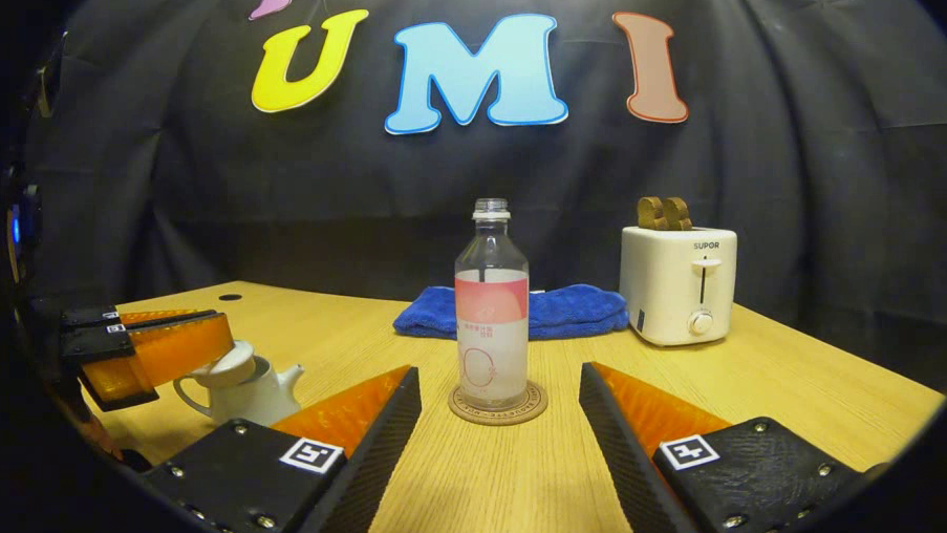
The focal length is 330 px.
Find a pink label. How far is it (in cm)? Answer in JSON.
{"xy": [489, 301], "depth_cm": 20.6}
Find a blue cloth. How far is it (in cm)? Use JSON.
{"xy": [573, 312], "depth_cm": 39.1}
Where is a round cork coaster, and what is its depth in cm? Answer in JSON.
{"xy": [517, 414], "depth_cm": 21.0}
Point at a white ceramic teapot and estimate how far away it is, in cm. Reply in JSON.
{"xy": [246, 388], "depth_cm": 13.0}
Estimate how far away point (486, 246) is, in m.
0.215
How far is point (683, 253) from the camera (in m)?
0.298
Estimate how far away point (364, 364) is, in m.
0.303
